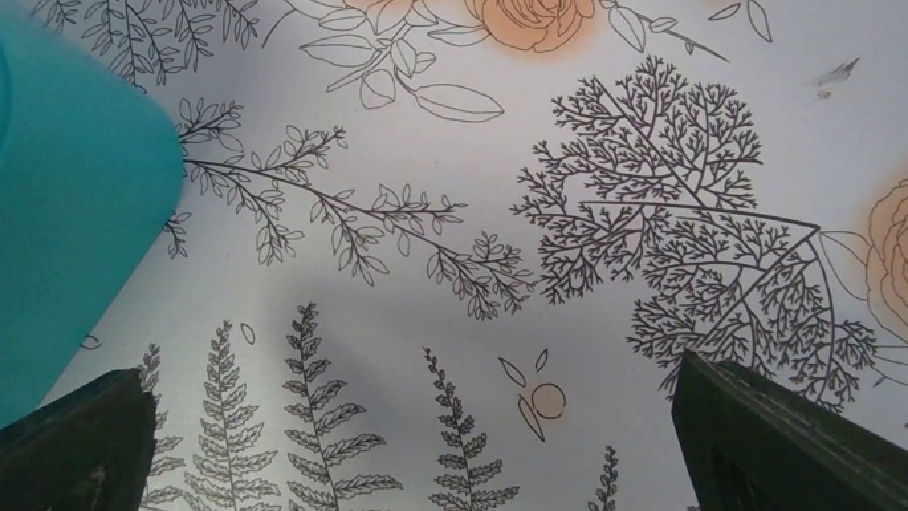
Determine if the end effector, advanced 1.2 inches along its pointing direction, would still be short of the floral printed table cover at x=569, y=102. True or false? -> True
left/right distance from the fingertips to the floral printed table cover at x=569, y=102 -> 1.2 inches to the right
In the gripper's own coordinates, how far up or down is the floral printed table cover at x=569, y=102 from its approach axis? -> 1.4 inches up
